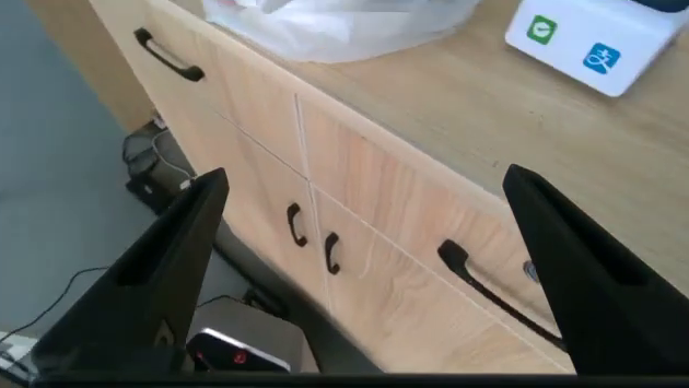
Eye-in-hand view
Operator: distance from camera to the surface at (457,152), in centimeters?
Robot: 23.8
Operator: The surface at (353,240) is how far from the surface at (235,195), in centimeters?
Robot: 36.1
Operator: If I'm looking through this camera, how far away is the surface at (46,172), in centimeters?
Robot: 132.5
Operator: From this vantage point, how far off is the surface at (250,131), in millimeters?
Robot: 410
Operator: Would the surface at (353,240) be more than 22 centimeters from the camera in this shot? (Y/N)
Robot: Y
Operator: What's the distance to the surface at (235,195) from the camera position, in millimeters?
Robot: 707
